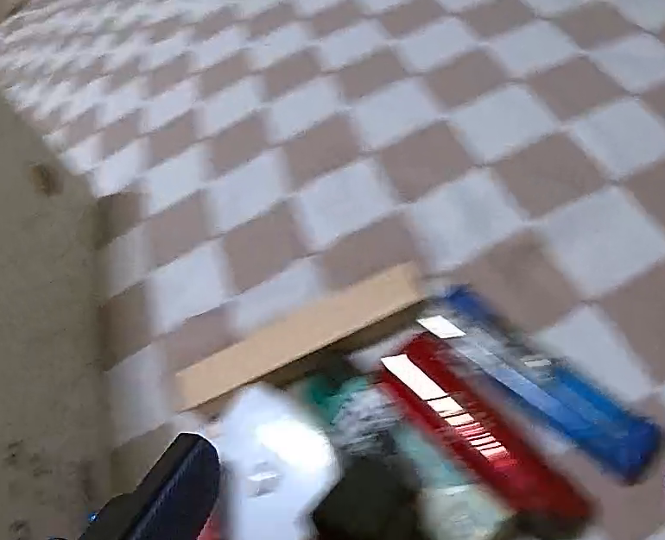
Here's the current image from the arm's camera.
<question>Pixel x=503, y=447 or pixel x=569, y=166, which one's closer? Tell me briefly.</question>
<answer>Should be pixel x=503, y=447.</answer>
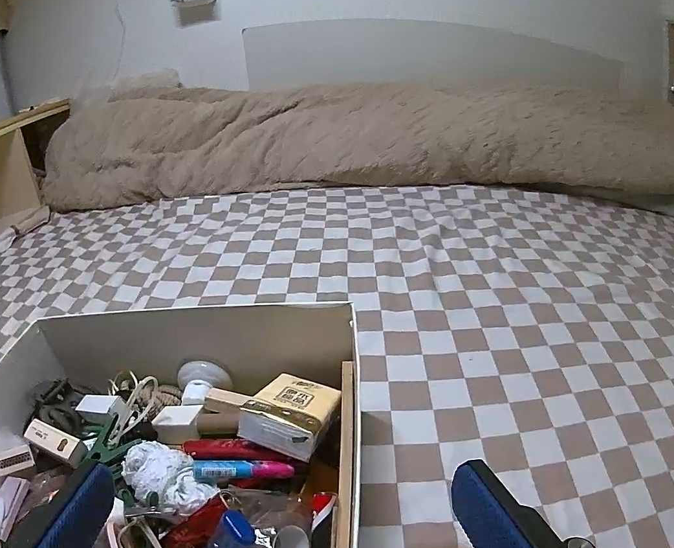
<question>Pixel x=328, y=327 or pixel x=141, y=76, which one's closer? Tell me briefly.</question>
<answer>Should be pixel x=328, y=327.</answer>
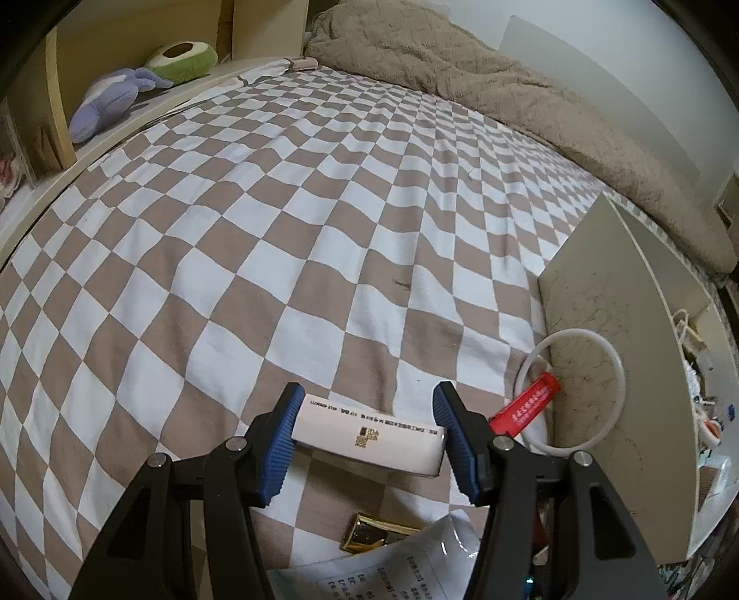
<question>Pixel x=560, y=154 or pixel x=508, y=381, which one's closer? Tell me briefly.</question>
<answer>Should be pixel x=508, y=381.</answer>
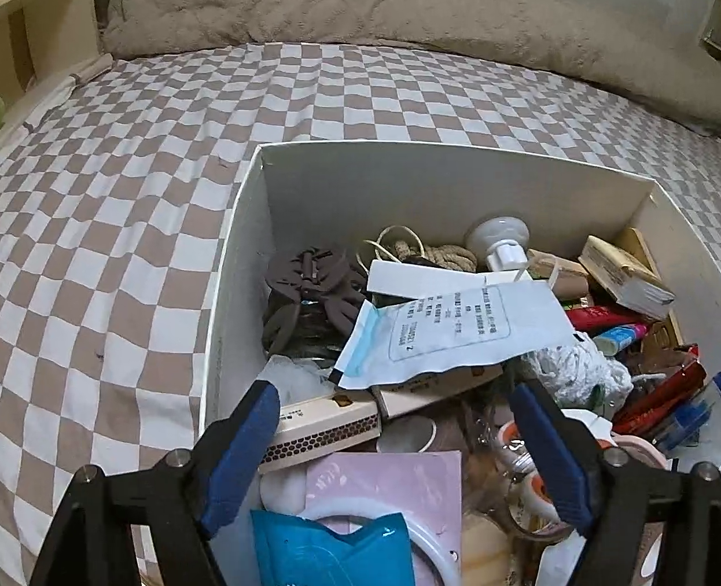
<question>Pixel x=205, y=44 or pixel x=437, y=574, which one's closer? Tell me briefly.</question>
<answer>Should be pixel x=437, y=574.</answer>
